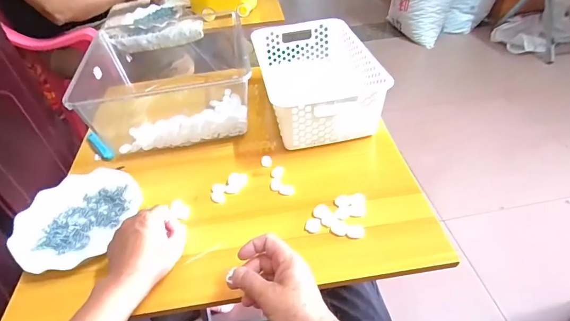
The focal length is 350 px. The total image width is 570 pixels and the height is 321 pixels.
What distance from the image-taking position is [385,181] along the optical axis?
0.57 meters

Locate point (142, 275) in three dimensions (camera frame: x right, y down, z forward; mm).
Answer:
(-165, 132, 402)

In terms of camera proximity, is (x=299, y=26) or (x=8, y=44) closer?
(x=299, y=26)

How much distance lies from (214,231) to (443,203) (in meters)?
1.01

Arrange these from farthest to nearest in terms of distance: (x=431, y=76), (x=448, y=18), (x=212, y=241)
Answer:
(x=431, y=76)
(x=448, y=18)
(x=212, y=241)

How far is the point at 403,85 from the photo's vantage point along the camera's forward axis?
222.9cm

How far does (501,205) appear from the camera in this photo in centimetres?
112.0

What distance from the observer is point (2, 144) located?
886 mm

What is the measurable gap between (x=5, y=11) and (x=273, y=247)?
4.700 feet

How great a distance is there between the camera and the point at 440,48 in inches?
81.55

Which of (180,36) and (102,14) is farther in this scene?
(102,14)

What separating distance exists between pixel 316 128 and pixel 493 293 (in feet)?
2.34

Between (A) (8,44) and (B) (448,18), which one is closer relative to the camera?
(A) (8,44)

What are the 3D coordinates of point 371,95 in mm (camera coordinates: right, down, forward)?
(141, -106, 564)

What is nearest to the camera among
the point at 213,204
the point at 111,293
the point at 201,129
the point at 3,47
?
the point at 111,293

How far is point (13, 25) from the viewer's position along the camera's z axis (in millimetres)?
1272

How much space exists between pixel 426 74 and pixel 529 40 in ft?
1.75

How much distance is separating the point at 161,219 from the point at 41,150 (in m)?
0.76

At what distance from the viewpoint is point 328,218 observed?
514mm

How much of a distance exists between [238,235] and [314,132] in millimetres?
220

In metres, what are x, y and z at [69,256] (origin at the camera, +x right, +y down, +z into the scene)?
(-0.308, 0.137, 0.497)

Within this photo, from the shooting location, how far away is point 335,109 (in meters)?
0.57

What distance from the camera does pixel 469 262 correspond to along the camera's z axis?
3.288 ft
